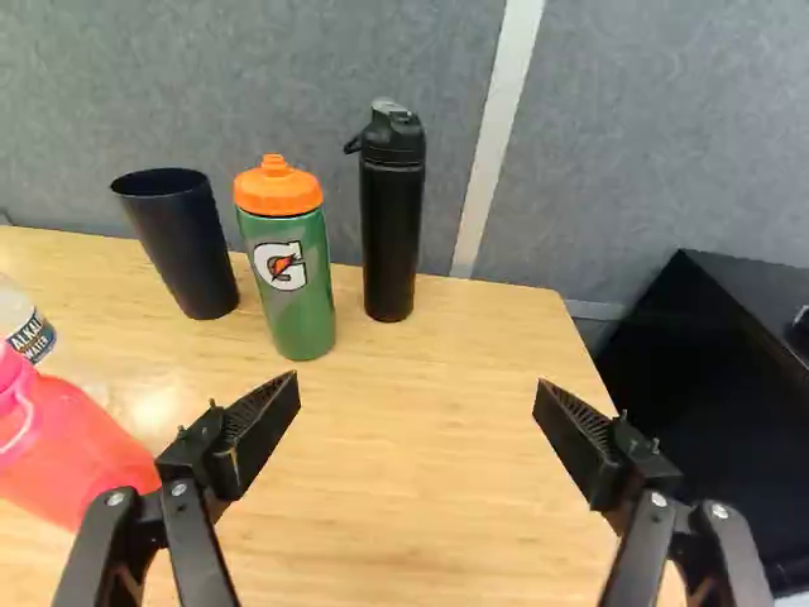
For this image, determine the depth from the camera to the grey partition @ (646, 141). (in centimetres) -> Relative to the camera, the grey partition @ (646, 141) sits at a depth of 40.7 cm.
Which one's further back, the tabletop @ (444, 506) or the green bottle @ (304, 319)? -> Comparing the tabletop @ (444, 506) with the green bottle @ (304, 319), the object at greater depth is the green bottle.
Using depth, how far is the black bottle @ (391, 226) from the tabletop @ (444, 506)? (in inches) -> The direct distance between the black bottle @ (391, 226) and the tabletop @ (444, 506) works out to 11.1 in.
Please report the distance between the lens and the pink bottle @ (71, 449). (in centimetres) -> The camera sees the pink bottle @ (71, 449) at a depth of 17.1 cm.
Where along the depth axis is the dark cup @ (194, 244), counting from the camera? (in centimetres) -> The distance between the lens and the dark cup @ (194, 244) is 33.4 cm.
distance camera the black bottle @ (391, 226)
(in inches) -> Looking through the camera, the black bottle @ (391, 226) is about 13.3 in away.
